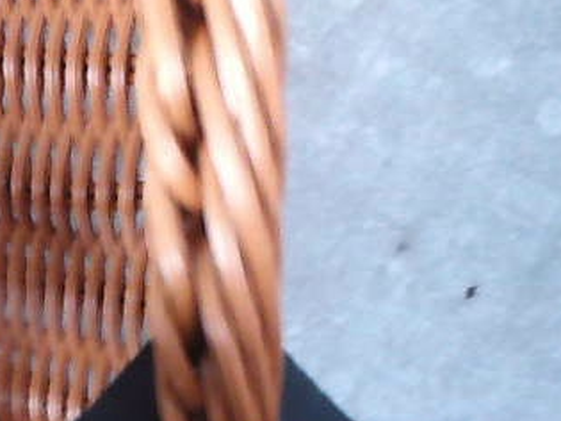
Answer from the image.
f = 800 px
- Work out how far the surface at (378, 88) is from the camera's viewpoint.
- 25.2 cm
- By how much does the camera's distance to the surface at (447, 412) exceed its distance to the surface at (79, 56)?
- 7.1 cm
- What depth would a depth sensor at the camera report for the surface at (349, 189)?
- 25.5 cm
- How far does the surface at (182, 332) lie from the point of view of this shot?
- 8.7 cm
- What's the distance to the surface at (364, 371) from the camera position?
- 25.8 cm
